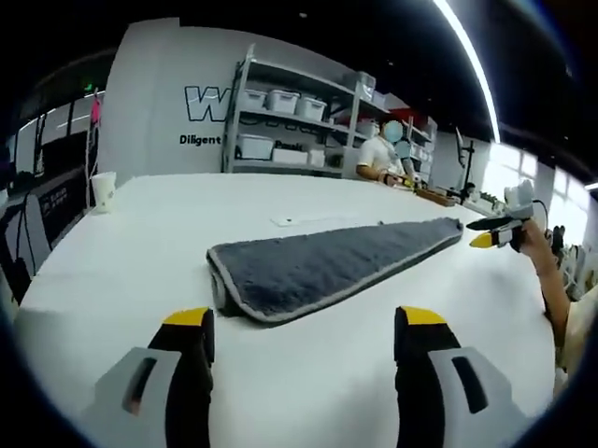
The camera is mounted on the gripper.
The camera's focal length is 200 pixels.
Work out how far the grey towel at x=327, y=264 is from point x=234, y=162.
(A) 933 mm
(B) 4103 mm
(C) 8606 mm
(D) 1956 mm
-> (D) 1956 mm
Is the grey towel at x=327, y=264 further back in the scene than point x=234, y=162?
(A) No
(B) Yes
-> (A) No
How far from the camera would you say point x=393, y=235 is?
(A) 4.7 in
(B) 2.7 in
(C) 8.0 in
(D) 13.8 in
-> (D) 13.8 in
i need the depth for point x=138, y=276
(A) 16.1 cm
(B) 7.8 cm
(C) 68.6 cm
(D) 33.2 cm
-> (A) 16.1 cm
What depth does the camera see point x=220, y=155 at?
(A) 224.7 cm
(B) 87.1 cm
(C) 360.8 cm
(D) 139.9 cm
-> (A) 224.7 cm
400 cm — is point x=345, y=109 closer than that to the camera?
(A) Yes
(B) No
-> (A) Yes
